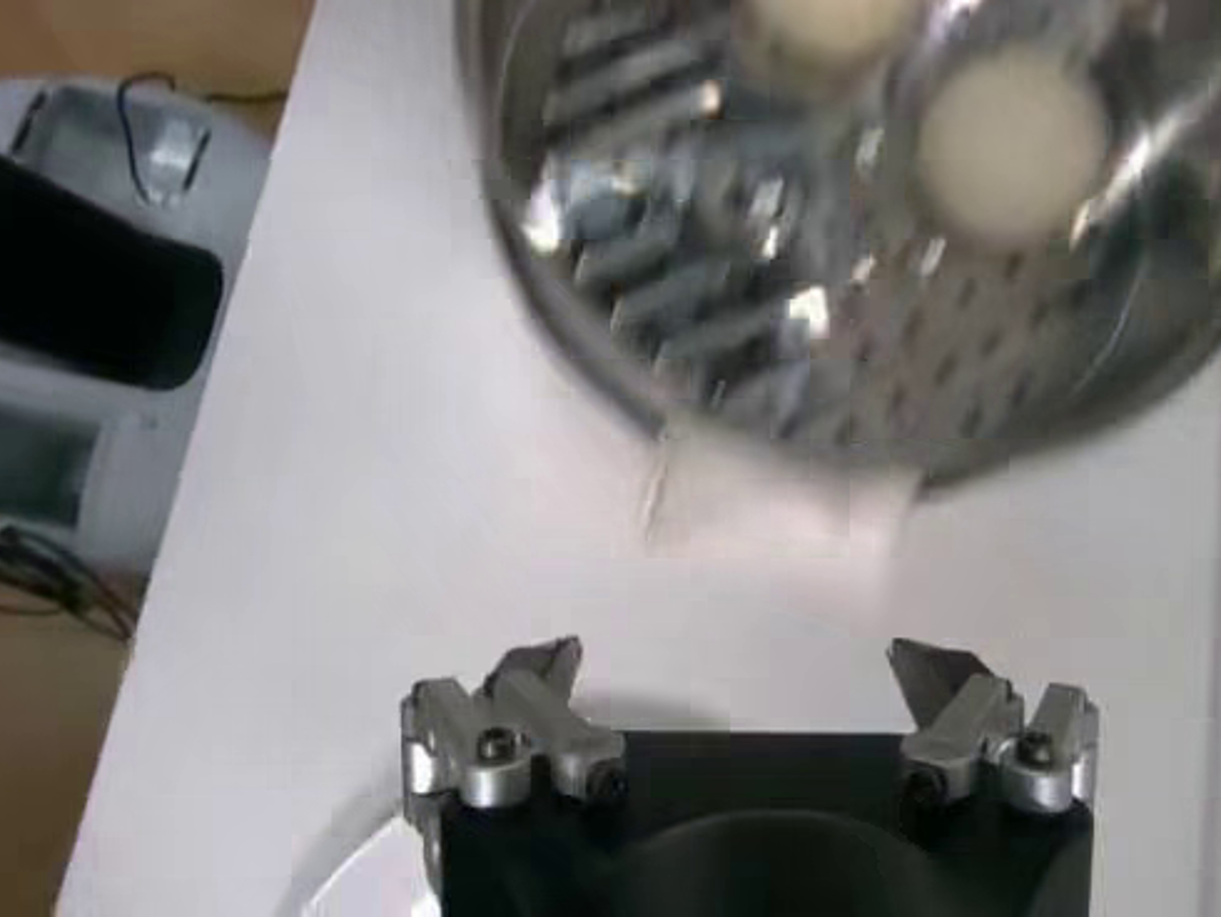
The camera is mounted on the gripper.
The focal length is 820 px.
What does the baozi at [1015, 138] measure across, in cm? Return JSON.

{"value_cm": 7.1}

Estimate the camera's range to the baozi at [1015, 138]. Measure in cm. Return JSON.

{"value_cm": 30.7}

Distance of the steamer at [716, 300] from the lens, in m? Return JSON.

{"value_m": 0.327}

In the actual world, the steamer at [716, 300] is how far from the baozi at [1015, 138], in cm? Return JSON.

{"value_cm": 12.8}

